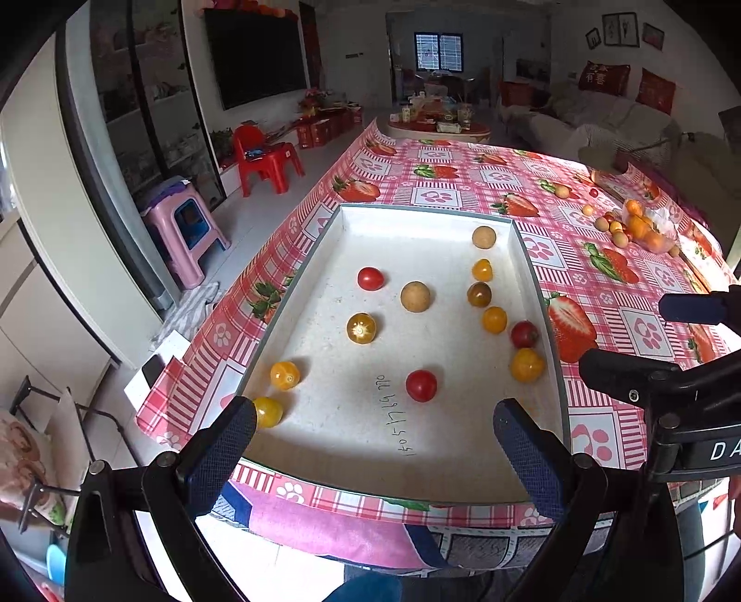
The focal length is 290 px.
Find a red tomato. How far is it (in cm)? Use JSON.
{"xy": [420, 383], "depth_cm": 17.9}
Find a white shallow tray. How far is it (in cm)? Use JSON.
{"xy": [338, 435], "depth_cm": 17.6}
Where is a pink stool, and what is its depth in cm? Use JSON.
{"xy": [184, 222], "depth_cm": 115.9}
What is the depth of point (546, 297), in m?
0.25
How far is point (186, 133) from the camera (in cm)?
125.4
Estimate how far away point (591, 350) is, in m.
0.10
